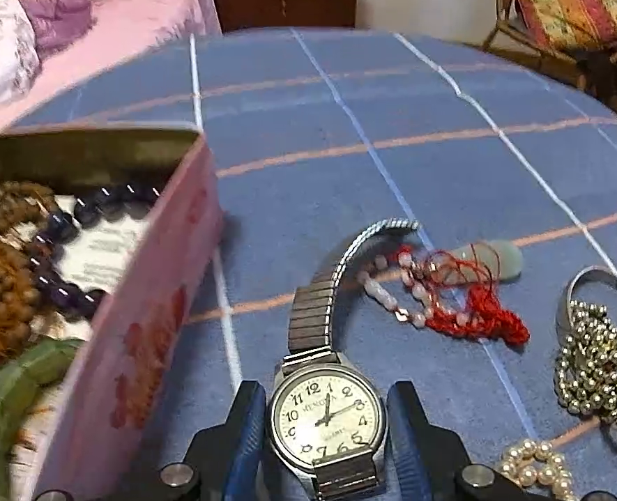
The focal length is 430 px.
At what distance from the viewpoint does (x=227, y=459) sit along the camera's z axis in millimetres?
81

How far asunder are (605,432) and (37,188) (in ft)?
0.942

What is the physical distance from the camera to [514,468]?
109mm

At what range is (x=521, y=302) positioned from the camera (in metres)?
0.162

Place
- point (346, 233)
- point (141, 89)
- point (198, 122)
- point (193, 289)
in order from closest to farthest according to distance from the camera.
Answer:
point (193, 289) < point (346, 233) < point (198, 122) < point (141, 89)

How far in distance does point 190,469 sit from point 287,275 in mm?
104

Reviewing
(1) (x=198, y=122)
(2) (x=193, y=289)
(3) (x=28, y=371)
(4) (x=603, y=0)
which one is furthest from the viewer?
(4) (x=603, y=0)

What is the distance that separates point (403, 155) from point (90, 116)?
0.210 metres

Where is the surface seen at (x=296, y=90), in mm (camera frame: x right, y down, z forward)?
(-9, -110, 280)

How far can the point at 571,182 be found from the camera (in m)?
0.219

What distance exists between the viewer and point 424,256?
7.05 inches

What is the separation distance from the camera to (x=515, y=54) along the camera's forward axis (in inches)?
64.54

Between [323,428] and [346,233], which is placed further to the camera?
[346,233]

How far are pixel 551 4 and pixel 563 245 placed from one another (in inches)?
52.33

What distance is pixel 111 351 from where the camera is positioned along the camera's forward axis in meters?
0.105

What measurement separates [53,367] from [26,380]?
12 millimetres

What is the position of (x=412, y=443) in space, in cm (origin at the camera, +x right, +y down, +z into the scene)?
(2.3, 4.3, 8.8)

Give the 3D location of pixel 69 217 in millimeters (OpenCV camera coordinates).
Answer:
(-115, -18, 185)

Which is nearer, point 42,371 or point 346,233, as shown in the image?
point 42,371

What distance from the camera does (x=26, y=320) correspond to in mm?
139

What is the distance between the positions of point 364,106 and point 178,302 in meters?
0.182

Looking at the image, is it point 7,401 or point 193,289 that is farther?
point 193,289

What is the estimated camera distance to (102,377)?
0.100 metres
